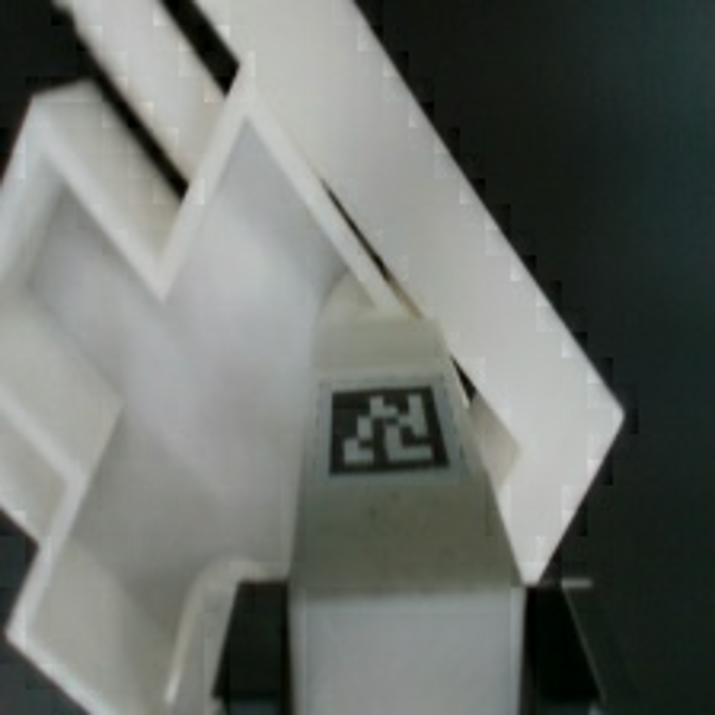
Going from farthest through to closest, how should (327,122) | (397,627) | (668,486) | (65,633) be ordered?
(668,486) → (65,633) → (327,122) → (397,627)

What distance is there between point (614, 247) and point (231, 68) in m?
0.118

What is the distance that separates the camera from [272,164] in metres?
0.141

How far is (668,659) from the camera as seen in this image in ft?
0.629

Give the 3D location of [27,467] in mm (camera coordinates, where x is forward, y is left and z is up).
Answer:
(139, 92, -18)

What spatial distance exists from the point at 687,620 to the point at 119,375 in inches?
8.05

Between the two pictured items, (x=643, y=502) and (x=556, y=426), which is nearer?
(x=556, y=426)

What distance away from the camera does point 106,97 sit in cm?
13.5

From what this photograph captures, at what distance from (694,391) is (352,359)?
0.438 feet

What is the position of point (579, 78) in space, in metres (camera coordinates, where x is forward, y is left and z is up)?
(0.146, -0.062, 0.044)

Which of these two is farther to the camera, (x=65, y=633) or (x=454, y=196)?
(x=65, y=633)

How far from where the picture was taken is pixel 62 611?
0.144m

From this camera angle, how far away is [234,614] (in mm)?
77

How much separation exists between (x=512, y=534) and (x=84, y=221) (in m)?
0.126

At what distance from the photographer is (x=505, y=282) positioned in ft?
0.404

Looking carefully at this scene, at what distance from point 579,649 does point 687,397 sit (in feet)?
0.410

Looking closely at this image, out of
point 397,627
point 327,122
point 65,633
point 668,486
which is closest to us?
point 397,627

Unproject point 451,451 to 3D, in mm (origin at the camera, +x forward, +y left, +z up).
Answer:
(83, -15, -9)

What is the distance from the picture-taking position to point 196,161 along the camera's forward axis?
127 mm

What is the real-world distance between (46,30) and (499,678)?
0.136 metres

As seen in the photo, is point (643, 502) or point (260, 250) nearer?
point (260, 250)

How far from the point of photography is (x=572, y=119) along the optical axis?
0.148 m

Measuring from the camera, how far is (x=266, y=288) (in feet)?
0.483
